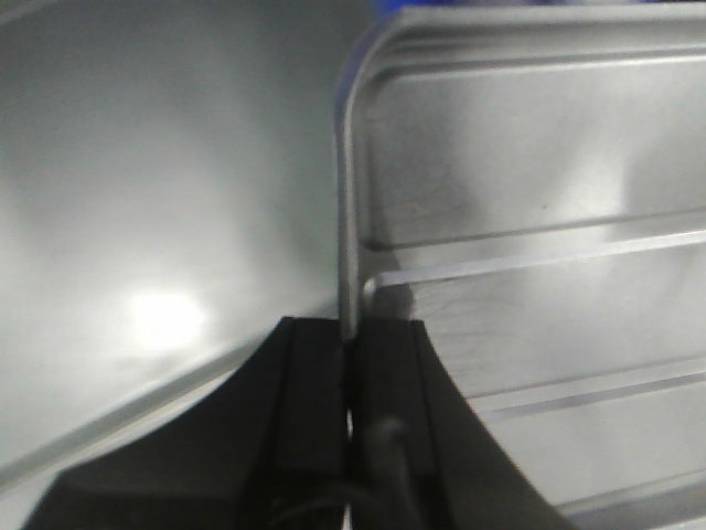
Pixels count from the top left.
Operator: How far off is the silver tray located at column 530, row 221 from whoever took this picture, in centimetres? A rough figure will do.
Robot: 14 centimetres
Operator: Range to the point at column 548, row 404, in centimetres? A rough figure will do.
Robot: 17 centimetres
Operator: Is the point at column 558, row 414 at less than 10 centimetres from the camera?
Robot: No
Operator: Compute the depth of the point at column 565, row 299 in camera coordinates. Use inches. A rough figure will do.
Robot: 6 inches
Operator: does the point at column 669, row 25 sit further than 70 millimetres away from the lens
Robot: Yes
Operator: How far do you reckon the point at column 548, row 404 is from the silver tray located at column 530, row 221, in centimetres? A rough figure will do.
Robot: 7 centimetres
